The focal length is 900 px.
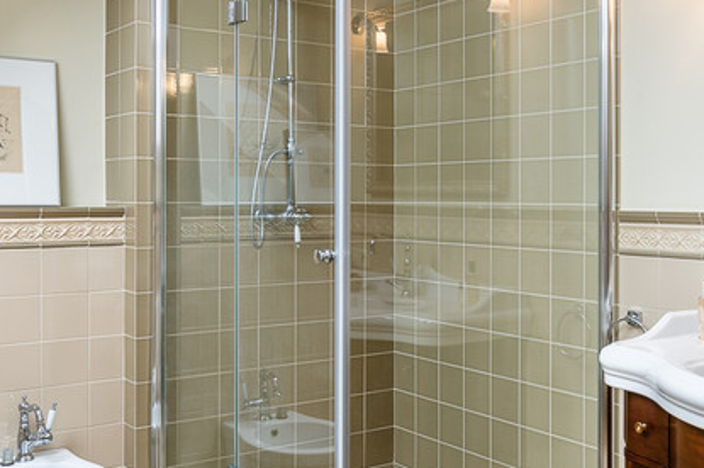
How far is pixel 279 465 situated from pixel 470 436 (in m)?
0.61

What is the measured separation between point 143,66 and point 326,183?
1.08 meters

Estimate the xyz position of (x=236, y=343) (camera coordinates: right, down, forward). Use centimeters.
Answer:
(-33, 32, 268)

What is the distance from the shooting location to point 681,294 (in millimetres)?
2454

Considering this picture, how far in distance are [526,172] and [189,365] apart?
1.26 meters

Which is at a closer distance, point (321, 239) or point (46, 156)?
point (321, 239)

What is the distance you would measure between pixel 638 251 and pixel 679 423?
31.8 inches

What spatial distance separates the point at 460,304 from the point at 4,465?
1.51 metres

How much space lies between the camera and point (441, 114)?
97.3 inches

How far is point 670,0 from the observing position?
249cm

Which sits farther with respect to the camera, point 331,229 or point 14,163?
point 14,163

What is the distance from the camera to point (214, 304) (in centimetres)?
281

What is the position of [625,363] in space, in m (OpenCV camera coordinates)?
(0.65, 0.31, 2.05)

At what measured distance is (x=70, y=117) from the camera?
3220mm

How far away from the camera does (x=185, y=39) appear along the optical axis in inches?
117

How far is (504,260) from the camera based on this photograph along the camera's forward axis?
8.53 ft

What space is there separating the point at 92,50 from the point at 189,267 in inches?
34.7

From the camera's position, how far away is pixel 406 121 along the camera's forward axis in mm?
2409

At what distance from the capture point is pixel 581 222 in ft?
8.75

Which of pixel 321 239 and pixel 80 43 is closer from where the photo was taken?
pixel 321 239

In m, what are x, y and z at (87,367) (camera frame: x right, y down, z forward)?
(-0.88, 0.46, 3.16)
